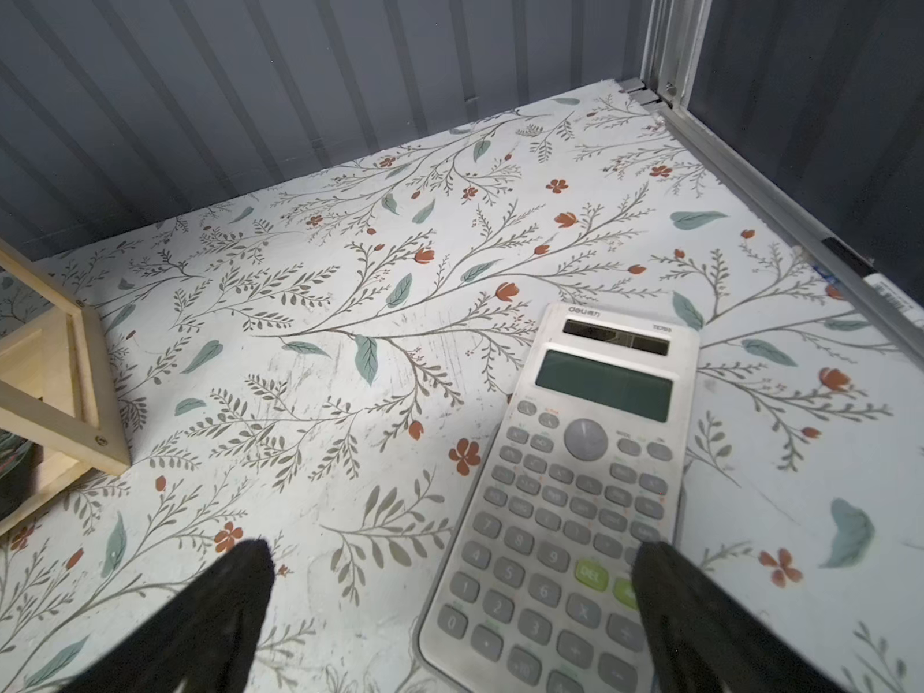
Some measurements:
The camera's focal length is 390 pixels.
Prompt: Calculate the end-effector-frame translation, excluding approach, that aligns the gripper with the calculator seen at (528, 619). Answer in centimeters.
Response: Just 2.6 cm to the right and 6.3 cm down.

Prompt: Looking down the gripper's axis, how far ahead of the tips is the calculator, in centimeters?
Response: 2.3 cm ahead.

